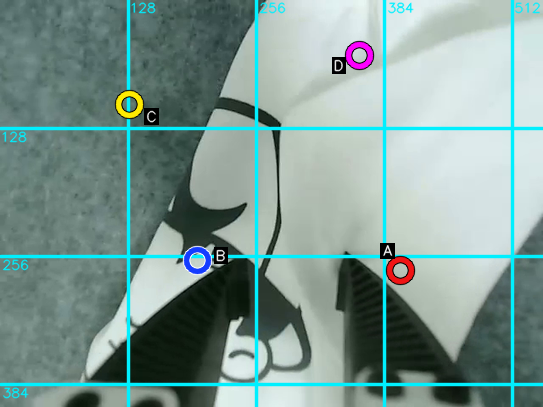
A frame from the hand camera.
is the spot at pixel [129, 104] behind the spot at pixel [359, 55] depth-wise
Yep
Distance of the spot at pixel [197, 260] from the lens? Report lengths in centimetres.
14.2 cm
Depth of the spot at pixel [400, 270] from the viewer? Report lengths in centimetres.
12.9 cm
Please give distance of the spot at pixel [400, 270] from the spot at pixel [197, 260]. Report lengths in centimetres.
7.1 cm
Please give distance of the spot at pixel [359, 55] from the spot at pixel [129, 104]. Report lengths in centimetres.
8.5 cm
